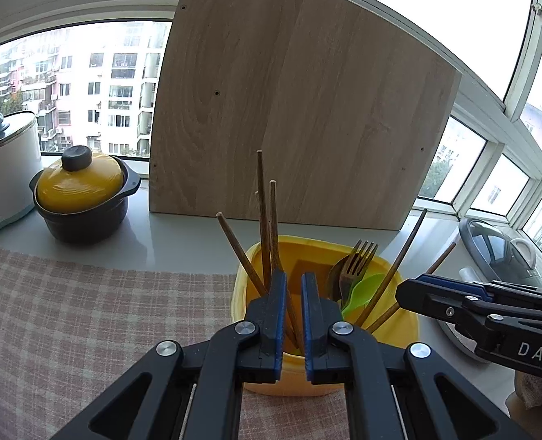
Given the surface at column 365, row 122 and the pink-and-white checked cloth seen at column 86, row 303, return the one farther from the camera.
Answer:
the surface at column 365, row 122
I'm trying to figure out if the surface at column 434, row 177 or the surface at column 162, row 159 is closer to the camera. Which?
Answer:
the surface at column 162, row 159
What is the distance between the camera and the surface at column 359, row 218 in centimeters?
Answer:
roughly 50.8 cm
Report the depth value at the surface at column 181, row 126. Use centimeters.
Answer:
roughly 33.7 cm
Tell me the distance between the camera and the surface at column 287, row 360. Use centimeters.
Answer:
roughly 13.0 cm
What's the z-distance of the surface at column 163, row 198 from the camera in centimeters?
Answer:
roughly 39.2 cm
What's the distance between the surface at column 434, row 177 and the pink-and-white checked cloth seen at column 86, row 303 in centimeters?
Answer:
roughly 89.8 cm
